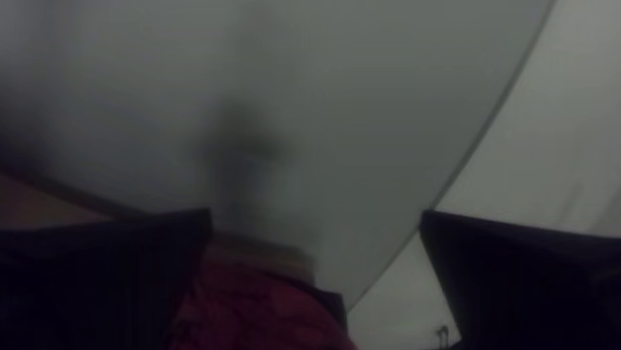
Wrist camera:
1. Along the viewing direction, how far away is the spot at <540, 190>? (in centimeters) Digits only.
90.4
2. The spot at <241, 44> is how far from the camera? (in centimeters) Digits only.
55.5
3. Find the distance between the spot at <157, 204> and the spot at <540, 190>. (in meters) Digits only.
1.098
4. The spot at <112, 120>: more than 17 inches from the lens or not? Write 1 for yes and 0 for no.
1
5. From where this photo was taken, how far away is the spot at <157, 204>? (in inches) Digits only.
29.3
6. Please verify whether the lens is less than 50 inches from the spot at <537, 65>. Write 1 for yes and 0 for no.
1
